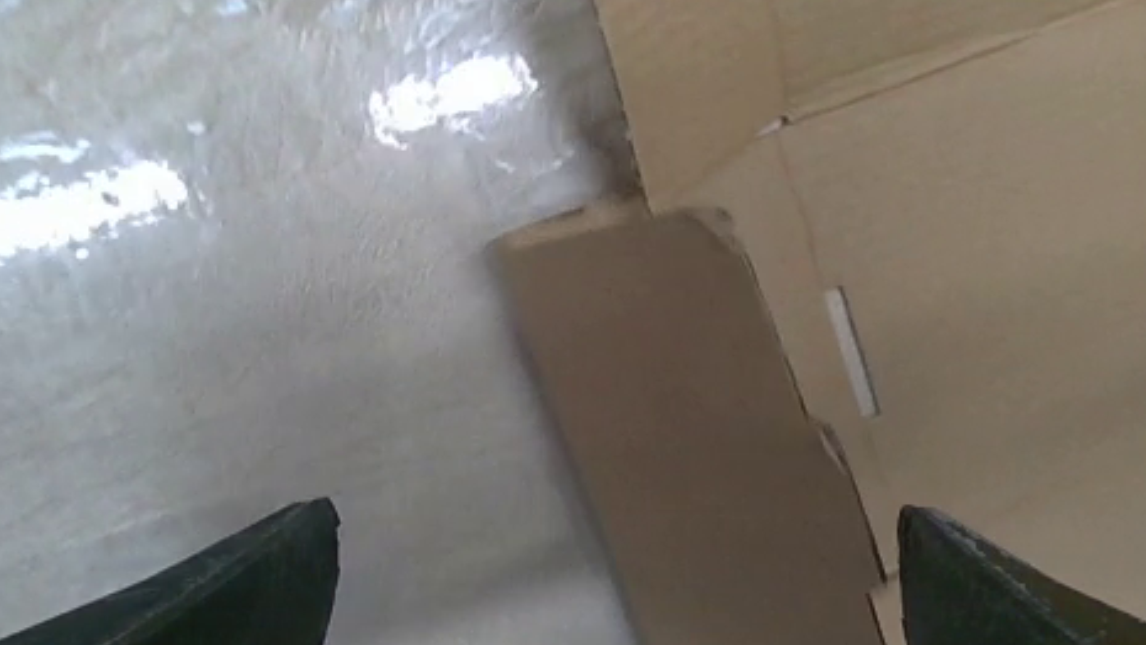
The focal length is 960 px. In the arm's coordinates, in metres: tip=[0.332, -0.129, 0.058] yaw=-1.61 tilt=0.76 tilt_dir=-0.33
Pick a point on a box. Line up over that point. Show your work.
Box: pixel (1031, 72)
Where the gripper would land: (565, 465)
Gap right in the picture ≈ 0.104 m
Gap up in the picture ≈ 0.081 m
Picture right, in the arm's axes = (cos(yaw), sin(yaw)) = (cos(-1.61), sin(-1.61)) = (-0.039, -0.999)
Picture up, in the arm's axes = (-sin(yaw), cos(yaw)) = (0.999, -0.039)
Move = gap right × picture right + gap up × picture up = 0.104 × (-0.039, -0.999) + 0.081 × (0.999, -0.039) = (0.077, -0.107) m
Goal = tip + move = (0.332, -0.129) + (0.077, -0.107) = (0.409, -0.236) m
Distance to move = √(0.077² + (-0.107)²) = 0.132 m
Lined up to begin with (within 0.02 m)? 0.132 ≥ 0.02, so no
